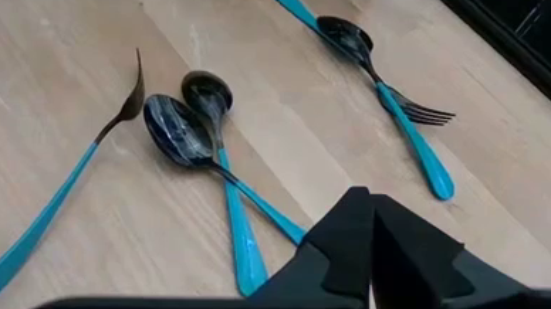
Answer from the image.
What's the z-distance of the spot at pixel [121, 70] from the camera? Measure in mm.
335 millimeters

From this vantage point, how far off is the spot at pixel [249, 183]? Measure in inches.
12.1 inches

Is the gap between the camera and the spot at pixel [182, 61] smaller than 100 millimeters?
no

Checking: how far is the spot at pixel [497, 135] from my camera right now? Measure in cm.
38.6 centimeters

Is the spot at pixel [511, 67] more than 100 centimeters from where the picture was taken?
no

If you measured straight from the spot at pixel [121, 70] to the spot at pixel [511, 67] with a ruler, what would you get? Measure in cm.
37.0 centimeters

